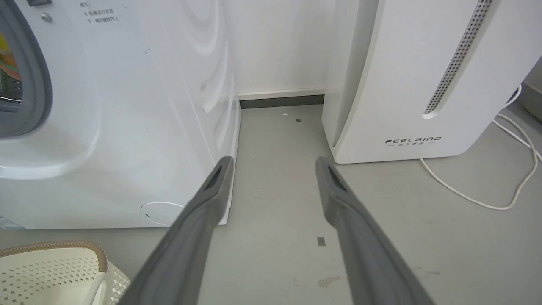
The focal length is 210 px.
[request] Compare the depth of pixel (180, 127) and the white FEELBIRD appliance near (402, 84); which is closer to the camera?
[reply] Pixel (180, 127)
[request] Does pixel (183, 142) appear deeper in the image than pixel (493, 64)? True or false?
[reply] False
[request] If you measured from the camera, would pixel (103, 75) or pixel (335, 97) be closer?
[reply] Pixel (103, 75)
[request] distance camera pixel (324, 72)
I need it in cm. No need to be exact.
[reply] 77 cm
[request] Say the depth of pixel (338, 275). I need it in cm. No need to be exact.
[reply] 43 cm
